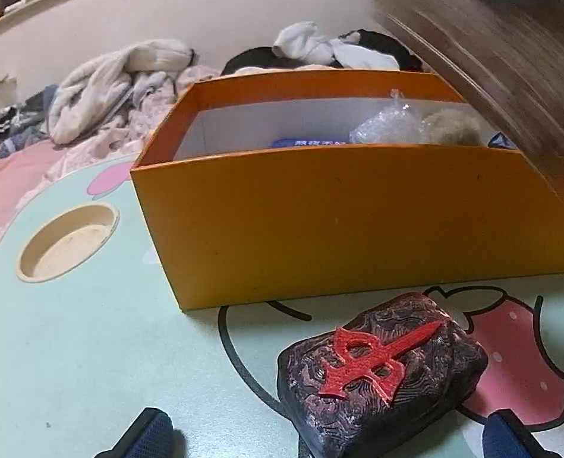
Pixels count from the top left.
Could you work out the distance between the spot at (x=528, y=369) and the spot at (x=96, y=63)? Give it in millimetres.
About 1326 millimetres.
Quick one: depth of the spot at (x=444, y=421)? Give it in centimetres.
About 10.2 centimetres.
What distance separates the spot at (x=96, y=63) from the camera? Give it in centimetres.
About 103.0 centimetres.
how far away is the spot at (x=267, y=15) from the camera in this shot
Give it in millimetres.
About 1207 millimetres.
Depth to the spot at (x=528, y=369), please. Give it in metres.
About 0.113 metres.
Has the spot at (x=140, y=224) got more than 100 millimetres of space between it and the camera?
Yes.
